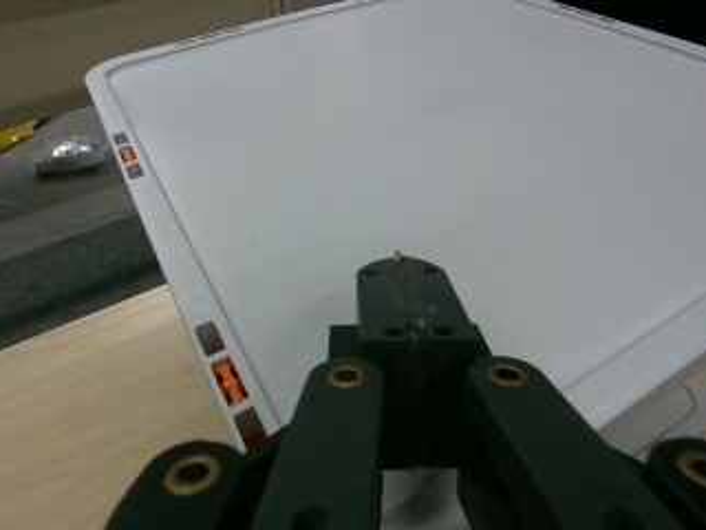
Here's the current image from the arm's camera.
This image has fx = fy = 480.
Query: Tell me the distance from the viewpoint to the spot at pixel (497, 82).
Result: 20.6 cm.
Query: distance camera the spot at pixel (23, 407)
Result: 29.8 cm.
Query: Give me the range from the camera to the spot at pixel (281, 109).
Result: 20.0 cm.
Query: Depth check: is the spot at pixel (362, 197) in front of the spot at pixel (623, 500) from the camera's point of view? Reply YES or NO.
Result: NO.
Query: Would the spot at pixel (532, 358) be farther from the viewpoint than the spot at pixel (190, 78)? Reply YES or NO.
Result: NO.
